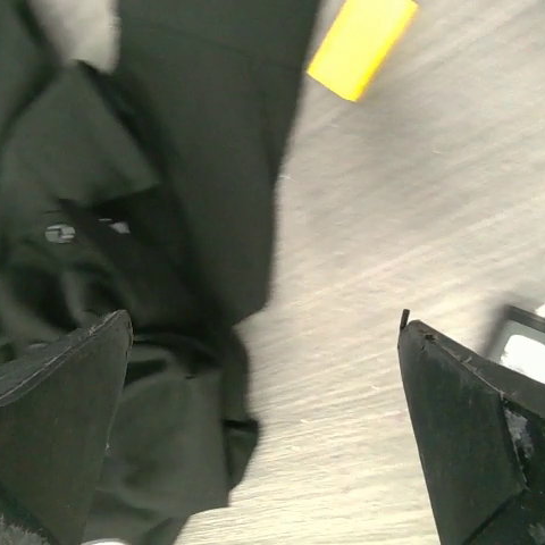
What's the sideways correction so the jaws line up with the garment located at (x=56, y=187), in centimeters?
Left 12.6 centimeters
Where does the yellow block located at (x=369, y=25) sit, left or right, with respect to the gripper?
Right
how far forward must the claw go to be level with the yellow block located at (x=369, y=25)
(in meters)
0.154 meters
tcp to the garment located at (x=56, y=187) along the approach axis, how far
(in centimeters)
14.3 centimeters
